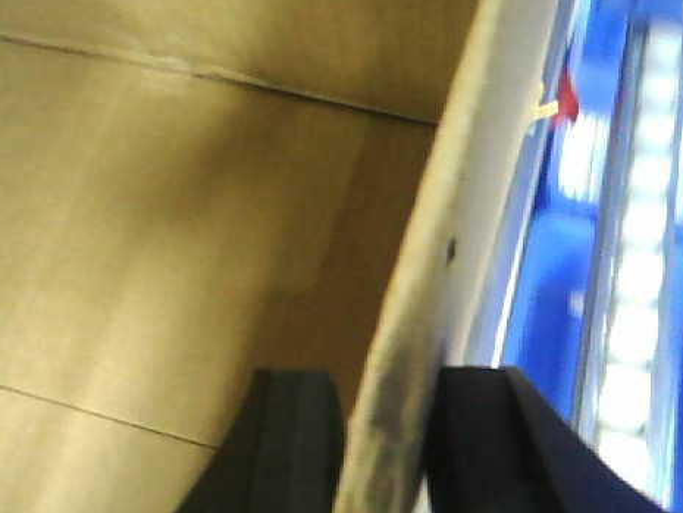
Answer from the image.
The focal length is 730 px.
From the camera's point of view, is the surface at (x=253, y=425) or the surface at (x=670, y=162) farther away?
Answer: surface at (x=670, y=162)
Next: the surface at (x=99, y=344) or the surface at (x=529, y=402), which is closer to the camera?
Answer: surface at (x=529, y=402)
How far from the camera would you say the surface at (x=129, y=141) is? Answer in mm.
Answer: 328
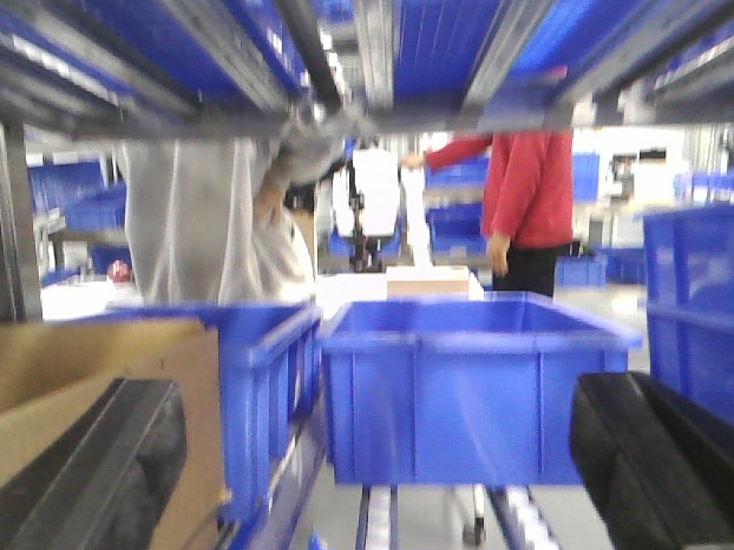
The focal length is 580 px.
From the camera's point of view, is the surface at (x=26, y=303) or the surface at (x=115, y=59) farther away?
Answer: surface at (x=26, y=303)
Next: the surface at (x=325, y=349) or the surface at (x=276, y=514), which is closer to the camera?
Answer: surface at (x=276, y=514)
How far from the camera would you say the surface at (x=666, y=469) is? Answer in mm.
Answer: 91
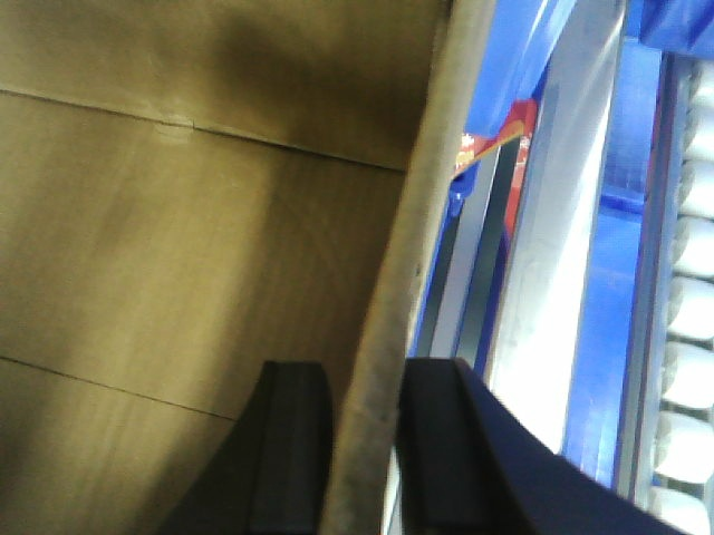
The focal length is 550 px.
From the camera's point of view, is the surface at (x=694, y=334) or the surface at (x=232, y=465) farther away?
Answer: surface at (x=694, y=334)
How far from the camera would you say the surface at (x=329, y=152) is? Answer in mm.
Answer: 296
